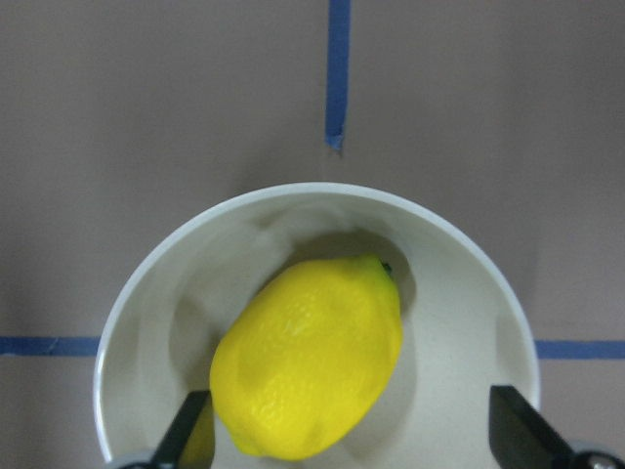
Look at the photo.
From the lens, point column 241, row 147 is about 0.21 metres away.
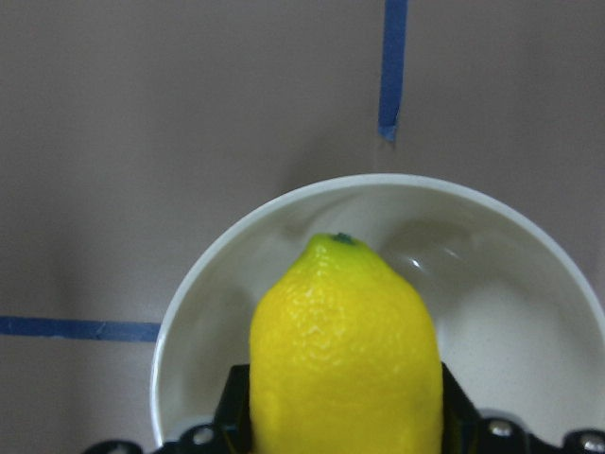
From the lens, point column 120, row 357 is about 0.22 metres away.
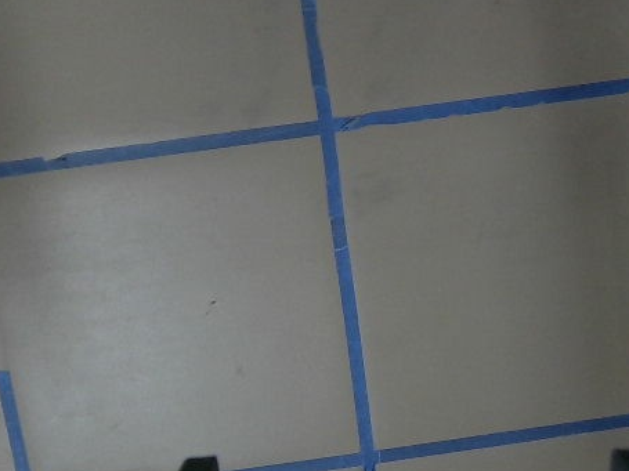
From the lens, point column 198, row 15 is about 0.43 metres away.
